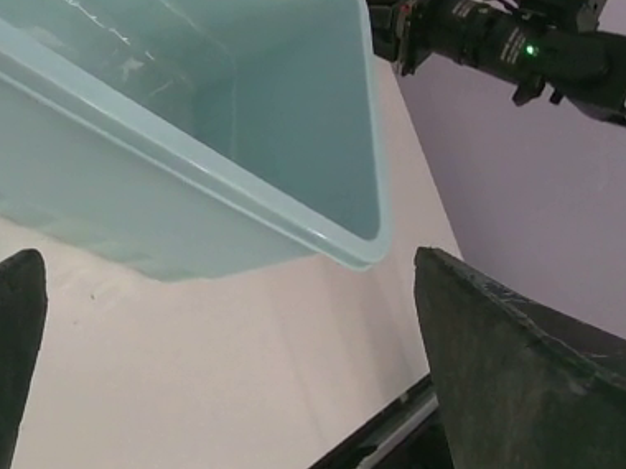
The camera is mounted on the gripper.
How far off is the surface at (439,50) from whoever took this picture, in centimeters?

59.4

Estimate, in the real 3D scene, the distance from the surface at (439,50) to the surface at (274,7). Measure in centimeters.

22.8

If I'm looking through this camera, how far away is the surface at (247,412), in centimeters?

42.1

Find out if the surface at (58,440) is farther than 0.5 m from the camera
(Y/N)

N

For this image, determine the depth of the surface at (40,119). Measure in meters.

0.211

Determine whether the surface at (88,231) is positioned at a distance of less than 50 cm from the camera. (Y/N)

Y

